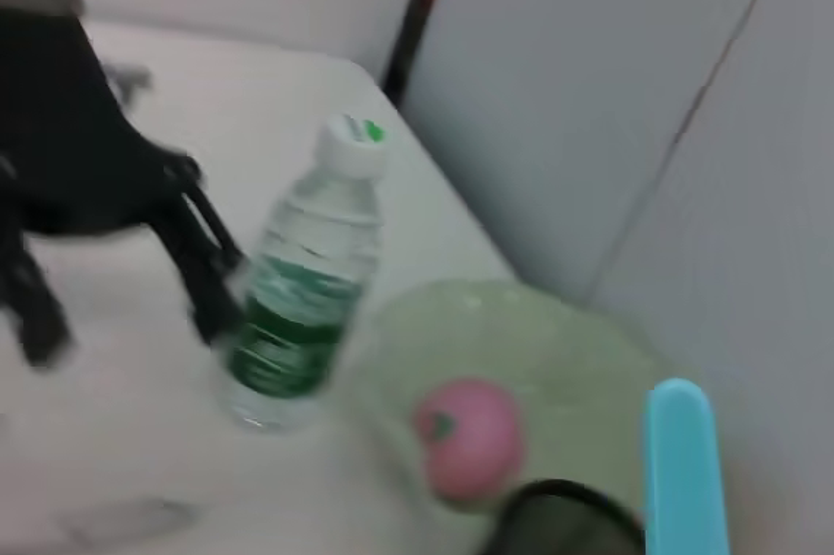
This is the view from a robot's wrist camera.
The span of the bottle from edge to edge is two inches.
